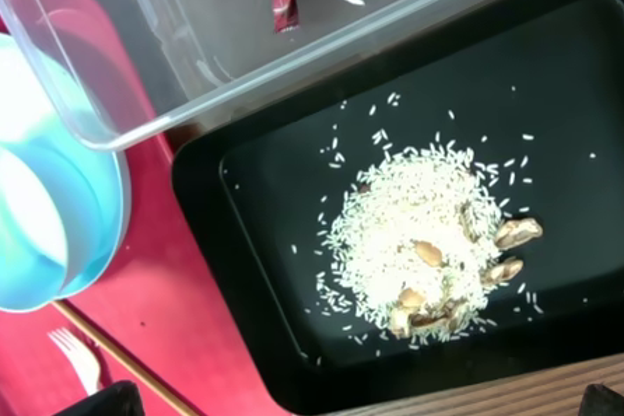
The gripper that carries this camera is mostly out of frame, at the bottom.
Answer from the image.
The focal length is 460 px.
Q: in the end effector's frame, how should the end effector translate to align with the red wrapper? Answer in a sentence.
Answer:
To aim the arm at the red wrapper, jog it 4.3 centimeters to the left and 7.5 centimeters up.
How far are the tips of the gripper jaws from the black tray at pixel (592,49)? Answer in a sentence.
Answer:
The Euclidean distance from the gripper fingertips to the black tray is 22.8 centimeters.
Is the thin wooden chopstick to the gripper's left or to its right? Answer in a sentence.
Answer:
Relative to the end effector, the thin wooden chopstick falls on the left.
how far forward must the claw go to be level with the thin wooden chopstick
Answer in a sentence.
Answer:
The thin wooden chopstick lies ahead of the gripper tips, along the gripper axis, by 22.5 centimeters.
Distance from the jaw tips to the red wrapper along the approach axis? Answer in a sentence.
Answer:
Ignoring sideways offset, the red wrapper is ahead of the fingertips along the approach axis by 20.9 centimeters.
